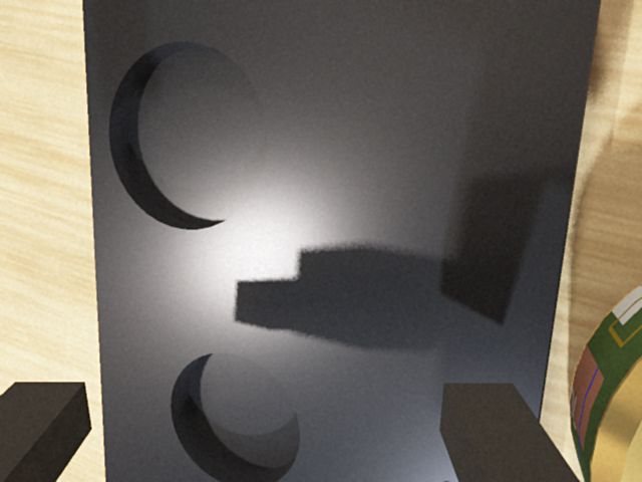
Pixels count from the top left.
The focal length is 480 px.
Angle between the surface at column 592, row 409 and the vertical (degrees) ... 0
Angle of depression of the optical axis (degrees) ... 69
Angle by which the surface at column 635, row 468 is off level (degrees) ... 0
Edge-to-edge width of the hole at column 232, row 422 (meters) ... 0.042
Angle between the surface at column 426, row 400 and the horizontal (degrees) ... 0
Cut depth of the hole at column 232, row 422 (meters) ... 0.009
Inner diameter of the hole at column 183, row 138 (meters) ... 0.049
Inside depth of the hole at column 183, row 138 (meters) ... 0.008
